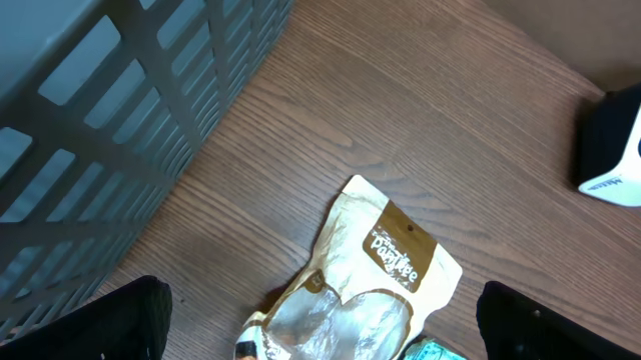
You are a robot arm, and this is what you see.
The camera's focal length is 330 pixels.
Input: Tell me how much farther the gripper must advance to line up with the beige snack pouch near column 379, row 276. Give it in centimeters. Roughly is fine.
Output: 16
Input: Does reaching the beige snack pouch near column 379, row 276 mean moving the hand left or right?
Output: right
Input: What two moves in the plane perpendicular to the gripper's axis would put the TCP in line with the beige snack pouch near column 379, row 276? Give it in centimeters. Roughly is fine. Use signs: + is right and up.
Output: 5, -14
